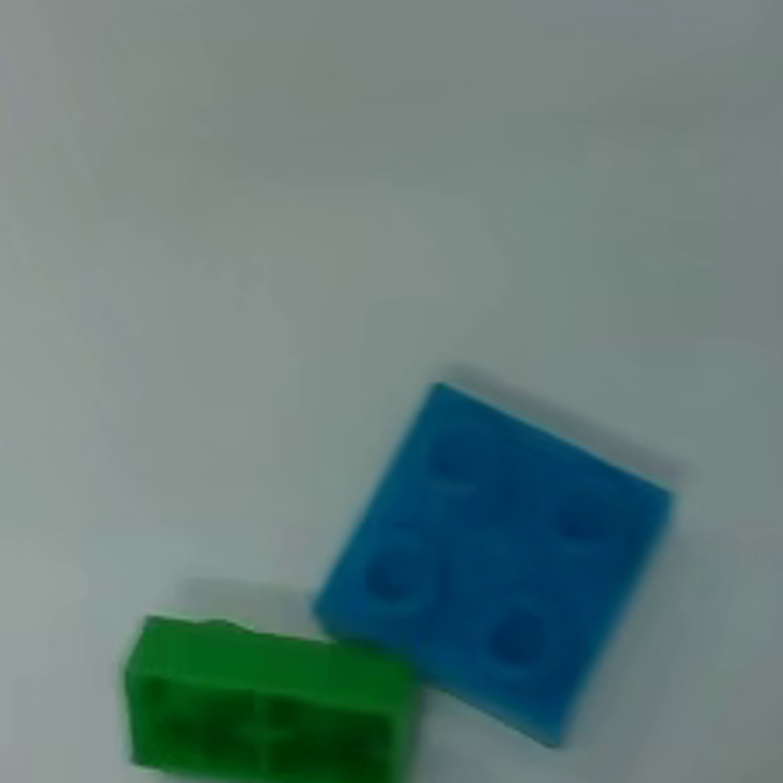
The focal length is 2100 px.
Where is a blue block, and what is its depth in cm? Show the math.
Pixel: (499, 544)
Edges: (372, 499), (618, 622)
Apparent span = √((618 - 372)² + (622 - 499)²) = 275 px
True span ≈ 3.1 cm
Distance = focal length × true span / apparent span = 2100 × 3.1 / 275 = 23.7 cm
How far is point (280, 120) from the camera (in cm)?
26.3
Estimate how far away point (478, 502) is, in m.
0.236
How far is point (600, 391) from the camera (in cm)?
24.9
